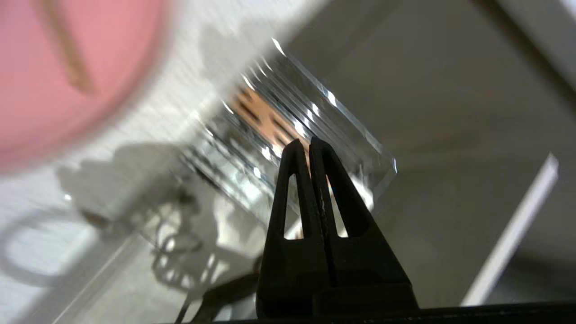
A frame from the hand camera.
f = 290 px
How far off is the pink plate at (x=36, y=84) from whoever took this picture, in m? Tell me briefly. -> Maybe 0.154 meters.
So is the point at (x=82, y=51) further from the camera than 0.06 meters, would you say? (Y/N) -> Y
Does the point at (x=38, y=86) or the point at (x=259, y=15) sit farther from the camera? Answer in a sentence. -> The point at (x=259, y=15) is the more distant one.
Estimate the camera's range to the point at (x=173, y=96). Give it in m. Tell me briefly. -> Looks like 0.170 meters.
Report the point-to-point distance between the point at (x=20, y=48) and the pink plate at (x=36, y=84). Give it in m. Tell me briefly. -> roughly 0.020 meters
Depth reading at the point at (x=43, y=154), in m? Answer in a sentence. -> The camera is 0.153 meters from the point at (x=43, y=154).
